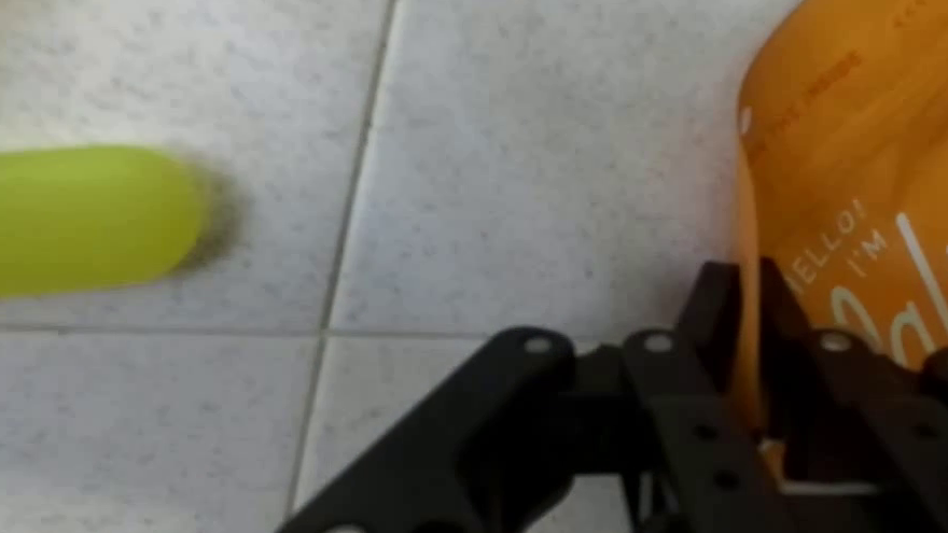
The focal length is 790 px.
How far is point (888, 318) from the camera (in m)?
0.172
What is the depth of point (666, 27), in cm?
15.0
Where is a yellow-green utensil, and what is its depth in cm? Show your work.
Pixel: (49, 222)
Edge pixels: (50, 148), (64, 292)
Span in the image = sqrt((64 - 50)^2 + (292 - 148)^2) = 145 px
Physical span ≈ 2.1 cm
Depth = focal length * physical span / span in the image = 790 * 2.1 / 145 = 11.4 cm
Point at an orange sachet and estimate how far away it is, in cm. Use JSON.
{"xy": [888, 132], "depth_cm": 16.9}
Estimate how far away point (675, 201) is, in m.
0.167
